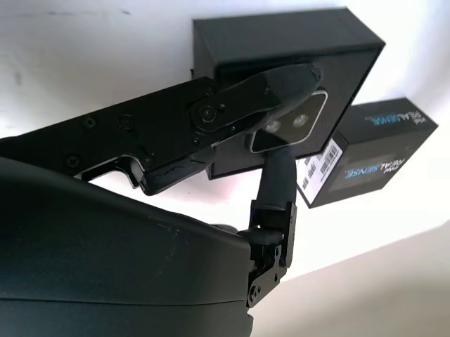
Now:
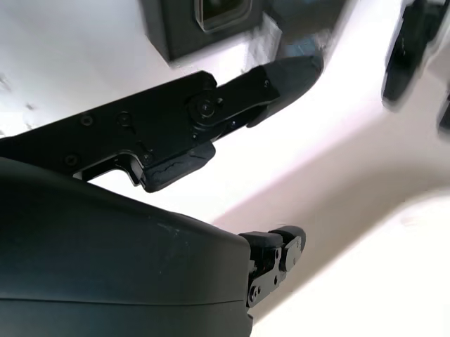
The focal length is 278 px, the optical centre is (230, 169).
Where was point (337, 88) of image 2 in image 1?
[399, 196]
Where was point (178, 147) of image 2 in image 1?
on the gripper
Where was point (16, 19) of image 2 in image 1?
[70, 113]
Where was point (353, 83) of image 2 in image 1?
[418, 192]
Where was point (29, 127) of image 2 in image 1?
hidden
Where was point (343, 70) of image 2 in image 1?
[409, 180]
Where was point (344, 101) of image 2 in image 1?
[405, 208]
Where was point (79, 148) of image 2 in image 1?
on the gripper
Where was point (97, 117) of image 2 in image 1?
on the gripper
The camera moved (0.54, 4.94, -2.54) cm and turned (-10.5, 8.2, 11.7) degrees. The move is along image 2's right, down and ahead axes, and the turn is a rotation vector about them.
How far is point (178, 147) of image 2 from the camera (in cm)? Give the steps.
Match in image 1: it moves with the camera, so can't triangulate
Depth ~ 8.1 cm
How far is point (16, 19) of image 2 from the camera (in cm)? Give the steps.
Match in image 1: (70, 113)
Lens distortion: small
With the camera's turn undone = (70, 113) rotated by (10.5, -8.2, -11.7) degrees = (-13, 93)
Parallax in y = 93 - 19 = 74 px
Pixels from centre = 93 - 169 = -76 px
Depth = (focal length * move down - pixels from centre * move ahead) / parallax = (278 * 4.94 - (-76) * (-2.54)) / 74 = (1373.32 - 193.04) / 74 = 1180.28 / 74 = 15.9 cm
